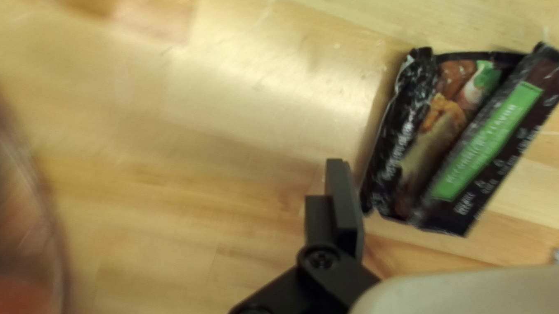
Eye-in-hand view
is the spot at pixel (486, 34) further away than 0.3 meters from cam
no
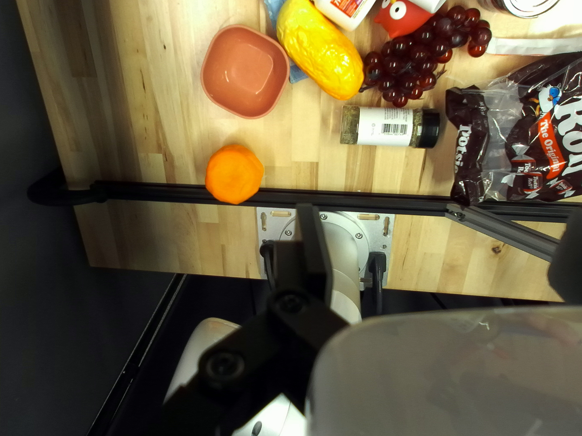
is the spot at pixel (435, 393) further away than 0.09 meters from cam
no
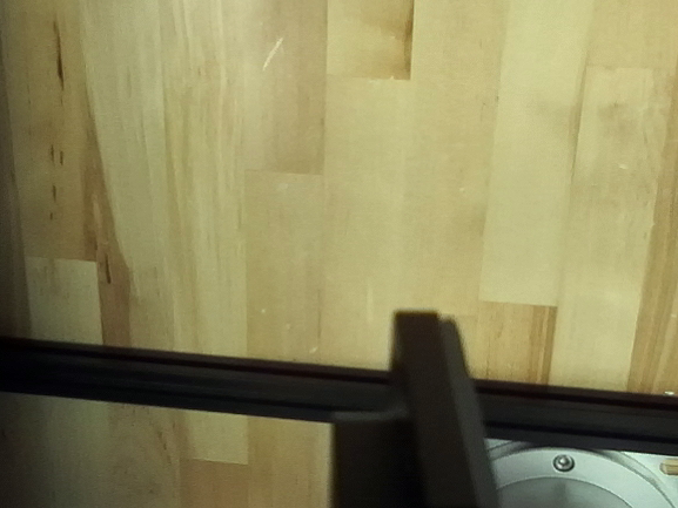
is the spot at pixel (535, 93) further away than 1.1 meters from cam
no
